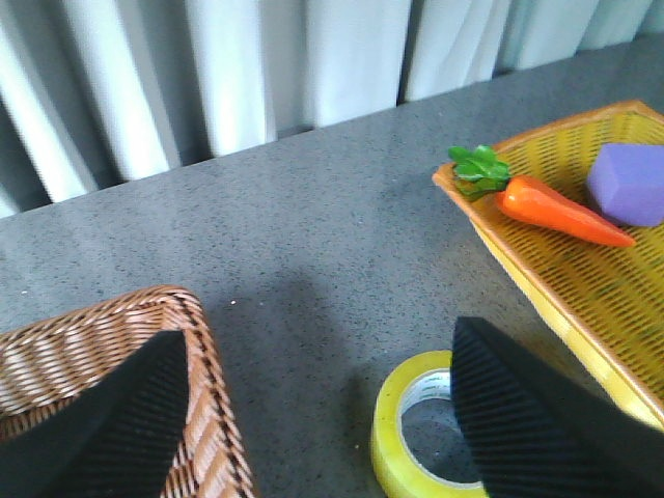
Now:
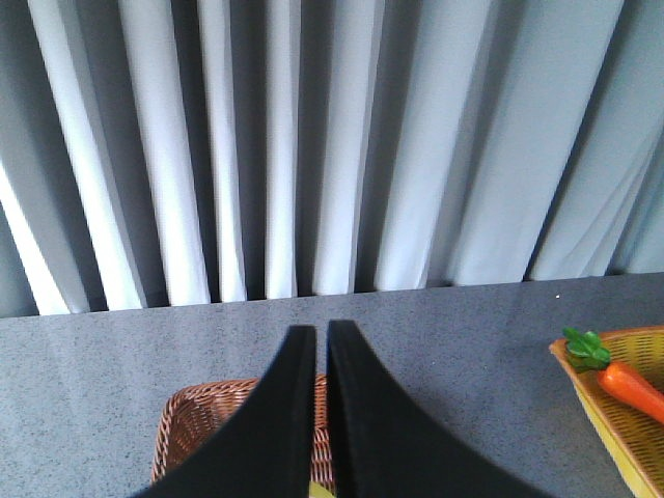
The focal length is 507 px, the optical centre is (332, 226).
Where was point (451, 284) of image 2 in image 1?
[311, 128]
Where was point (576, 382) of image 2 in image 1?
[471, 214]
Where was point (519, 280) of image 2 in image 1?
[392, 105]
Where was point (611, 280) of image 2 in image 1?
[500, 82]
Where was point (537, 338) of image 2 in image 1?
[421, 170]
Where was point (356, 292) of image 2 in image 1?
[184, 164]
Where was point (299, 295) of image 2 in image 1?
[101, 187]
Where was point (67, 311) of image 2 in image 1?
out of view
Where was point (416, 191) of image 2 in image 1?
out of view
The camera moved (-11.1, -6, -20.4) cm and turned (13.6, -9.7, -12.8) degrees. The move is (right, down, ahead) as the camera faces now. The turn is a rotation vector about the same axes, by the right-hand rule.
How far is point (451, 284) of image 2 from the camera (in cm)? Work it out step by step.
In image 1: (311, 128)
Lens distortion: small
Without the rotation = (311, 128) rotated by (-13.6, 9.7, 12.8) degrees = (405, 256)
Parallax in x = 405 - 451 = -46 px
Pixels from centre = 405 - 332 = 73 px
Depth = (focal length · move right - pixels from centre · move ahead) / parallax = (507 · (-11.1) - 73 · (-20.4)) / (-46) = (-5627.7 - (-1489.2)) / (-46) = -4138.5 / (-46) = 90.0 cm
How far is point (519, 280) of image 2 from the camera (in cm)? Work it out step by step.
In image 1: (392, 105)
Lens distortion: small
Without the rotation = (392, 105) rotated by (-13.6, 9.7, 12.8) degrees = (491, 251)
Parallax in y = 251 - 280 = -29 px
Pixels from centre = 251 - 226 = 25 px
Depth = (focal length · move down - pixels from centre · move ahead) / parallax = (507 · (-6) - 25 · (-20.4)) / (-29) = (-3042 - (-510)) / (-29) = -2532 / (-29) = 87.3 cm
